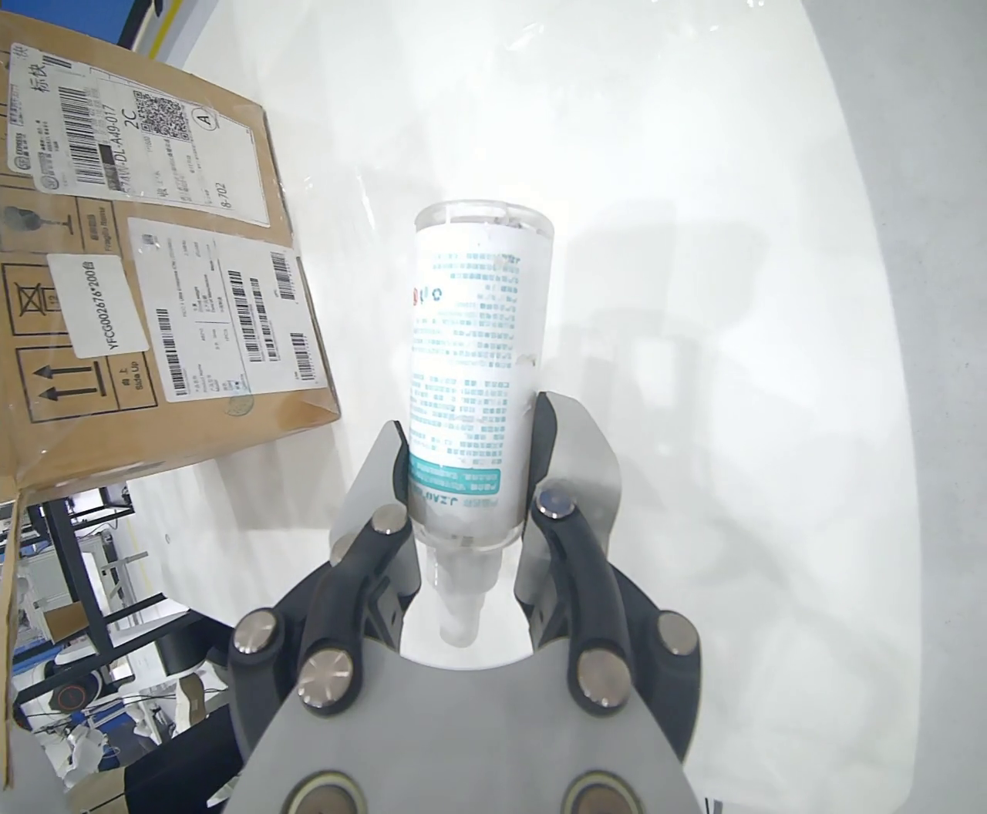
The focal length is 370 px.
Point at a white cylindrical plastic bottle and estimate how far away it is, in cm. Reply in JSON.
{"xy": [484, 255], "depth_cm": 8.2}
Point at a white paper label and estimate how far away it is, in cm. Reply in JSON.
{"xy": [166, 151], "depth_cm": 20.4}
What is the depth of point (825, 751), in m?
0.132
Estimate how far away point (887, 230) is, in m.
0.104
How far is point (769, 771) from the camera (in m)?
0.145
